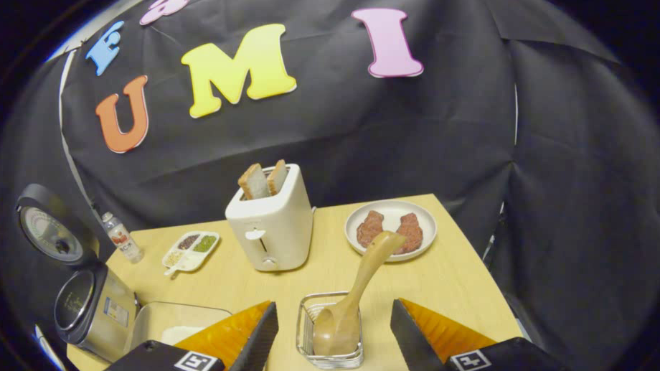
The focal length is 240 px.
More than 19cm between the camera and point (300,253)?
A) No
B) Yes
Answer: B) Yes
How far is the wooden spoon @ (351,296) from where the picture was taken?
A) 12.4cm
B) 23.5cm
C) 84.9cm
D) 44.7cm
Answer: B) 23.5cm
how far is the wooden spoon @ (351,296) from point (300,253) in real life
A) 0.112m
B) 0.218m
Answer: B) 0.218m
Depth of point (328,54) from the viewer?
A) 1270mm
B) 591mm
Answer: B) 591mm
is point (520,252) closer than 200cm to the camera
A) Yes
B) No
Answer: A) Yes
